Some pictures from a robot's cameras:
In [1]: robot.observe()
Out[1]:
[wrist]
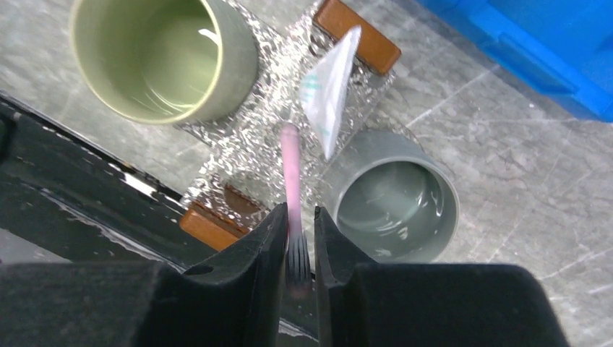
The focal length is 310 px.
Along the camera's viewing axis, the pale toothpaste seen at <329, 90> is 5 inches out.
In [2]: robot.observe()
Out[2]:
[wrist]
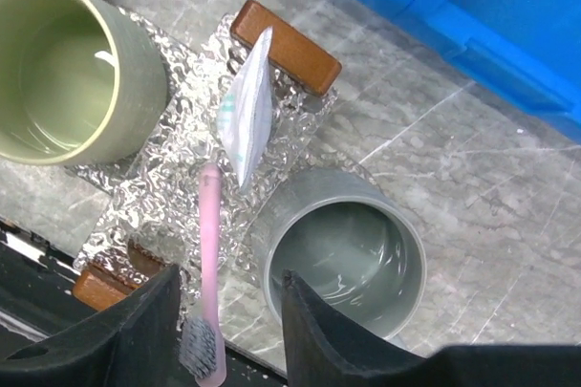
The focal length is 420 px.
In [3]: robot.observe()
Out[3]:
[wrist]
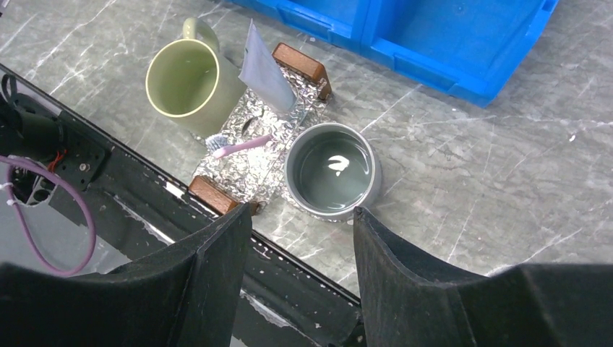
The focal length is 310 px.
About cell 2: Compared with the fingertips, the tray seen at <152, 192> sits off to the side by 2 inches to the left.
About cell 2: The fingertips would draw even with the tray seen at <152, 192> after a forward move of 3 inches.
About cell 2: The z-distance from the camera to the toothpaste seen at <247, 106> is 5 inches.
